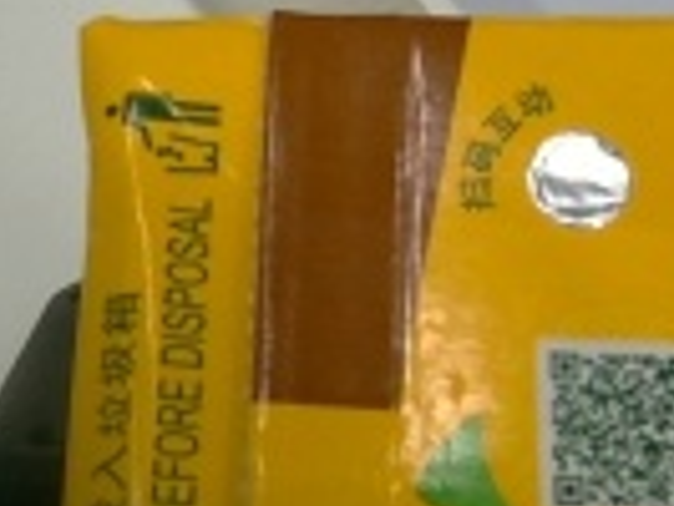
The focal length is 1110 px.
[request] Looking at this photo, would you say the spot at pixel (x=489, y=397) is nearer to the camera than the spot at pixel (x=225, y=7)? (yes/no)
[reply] Yes
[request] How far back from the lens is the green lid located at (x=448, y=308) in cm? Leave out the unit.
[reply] No green lid in view
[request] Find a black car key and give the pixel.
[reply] No black car key visible
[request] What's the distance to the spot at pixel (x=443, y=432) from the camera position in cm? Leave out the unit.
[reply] 7
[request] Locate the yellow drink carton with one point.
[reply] (x=418, y=473)
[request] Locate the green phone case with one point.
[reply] Not visible
